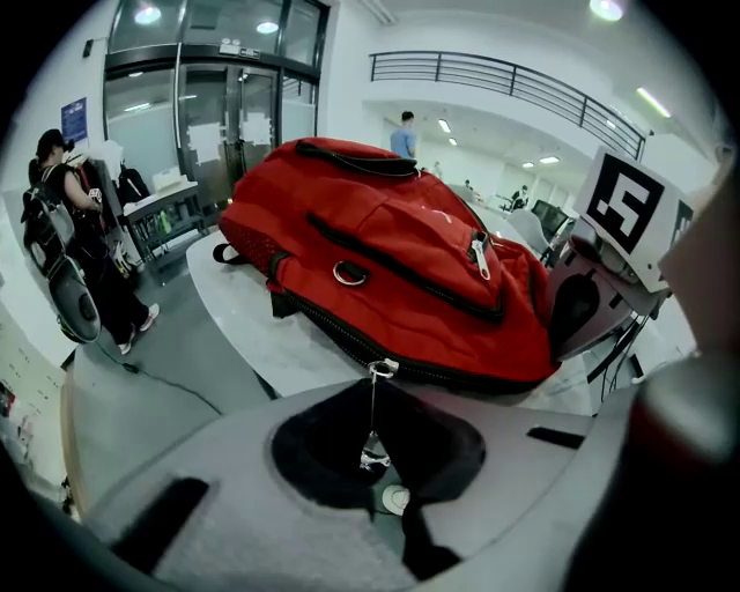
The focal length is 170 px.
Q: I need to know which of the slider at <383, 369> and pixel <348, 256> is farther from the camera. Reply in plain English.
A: Measured from the camera, the farther of the slider at <383, 369> and pixel <348, 256> is pixel <348, 256>.
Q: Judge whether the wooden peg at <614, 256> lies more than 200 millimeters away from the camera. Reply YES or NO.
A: This image doesn't seem to have a wooden peg in it.
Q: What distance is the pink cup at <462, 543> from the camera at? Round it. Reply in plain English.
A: I can't find the pink cup in this picture.
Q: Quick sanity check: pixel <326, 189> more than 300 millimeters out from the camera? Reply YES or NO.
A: NO
